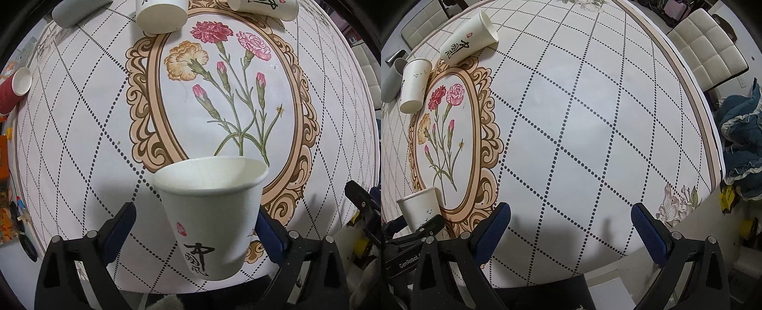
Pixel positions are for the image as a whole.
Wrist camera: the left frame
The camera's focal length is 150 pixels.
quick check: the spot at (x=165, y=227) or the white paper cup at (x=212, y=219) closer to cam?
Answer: the white paper cup at (x=212, y=219)
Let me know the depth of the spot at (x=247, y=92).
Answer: about 12.6 cm
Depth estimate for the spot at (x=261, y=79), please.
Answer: about 12.5 cm
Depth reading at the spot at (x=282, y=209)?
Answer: about 13.6 cm
